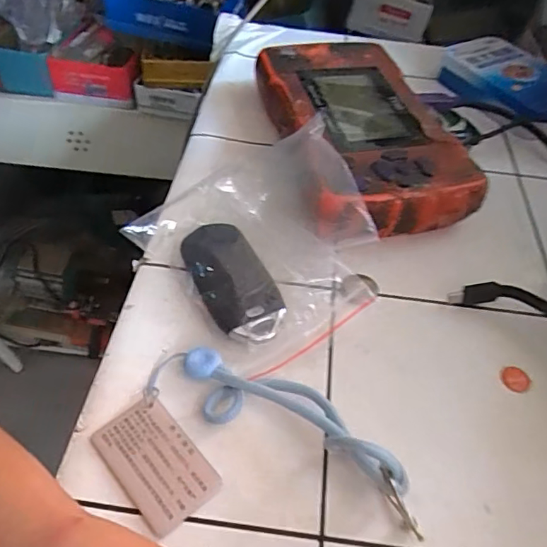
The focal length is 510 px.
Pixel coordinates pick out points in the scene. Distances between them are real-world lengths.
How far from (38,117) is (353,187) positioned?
0.520m

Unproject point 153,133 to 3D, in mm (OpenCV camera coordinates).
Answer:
(-149, -173, 629)

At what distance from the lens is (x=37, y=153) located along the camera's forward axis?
2.212 ft

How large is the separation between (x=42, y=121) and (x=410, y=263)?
54.1 centimetres

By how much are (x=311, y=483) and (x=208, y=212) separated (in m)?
0.141

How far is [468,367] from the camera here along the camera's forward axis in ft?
0.793

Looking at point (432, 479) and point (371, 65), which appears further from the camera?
point (371, 65)

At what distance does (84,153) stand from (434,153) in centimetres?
51.5

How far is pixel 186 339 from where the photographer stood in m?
0.240

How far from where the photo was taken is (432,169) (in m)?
0.281

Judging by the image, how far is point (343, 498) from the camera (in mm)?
198

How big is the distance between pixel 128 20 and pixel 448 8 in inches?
16.80

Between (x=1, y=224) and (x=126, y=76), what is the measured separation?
1.709 feet

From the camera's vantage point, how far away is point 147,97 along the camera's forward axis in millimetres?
604

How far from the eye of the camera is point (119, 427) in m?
0.207

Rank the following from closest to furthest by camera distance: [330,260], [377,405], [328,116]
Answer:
1. [377,405]
2. [330,260]
3. [328,116]

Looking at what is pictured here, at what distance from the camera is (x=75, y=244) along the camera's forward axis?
39.19 inches

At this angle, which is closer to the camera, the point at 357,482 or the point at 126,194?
the point at 357,482

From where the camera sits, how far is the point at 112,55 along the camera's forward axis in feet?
2.066

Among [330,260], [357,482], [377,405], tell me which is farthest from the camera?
[330,260]

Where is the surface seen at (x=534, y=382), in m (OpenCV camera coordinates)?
(0.123, 0.051, 0.238)

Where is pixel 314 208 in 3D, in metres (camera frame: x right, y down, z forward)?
(0.022, -0.034, 0.266)
